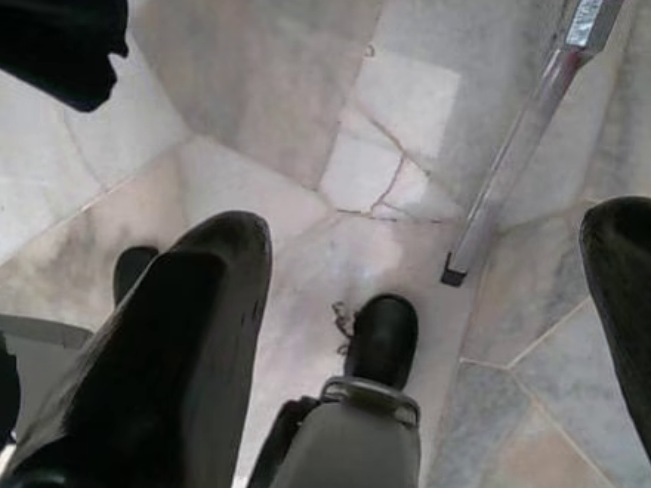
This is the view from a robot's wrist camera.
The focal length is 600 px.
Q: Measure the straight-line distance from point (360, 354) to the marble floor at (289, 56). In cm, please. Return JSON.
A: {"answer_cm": 33.7}
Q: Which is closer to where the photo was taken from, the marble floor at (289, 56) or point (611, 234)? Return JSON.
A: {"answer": "point (611, 234)"}
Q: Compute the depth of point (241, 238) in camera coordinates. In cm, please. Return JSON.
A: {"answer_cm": 8.9}
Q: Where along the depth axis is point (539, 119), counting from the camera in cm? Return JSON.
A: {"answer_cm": 38.8}
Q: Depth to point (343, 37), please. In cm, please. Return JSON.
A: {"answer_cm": 65.6}
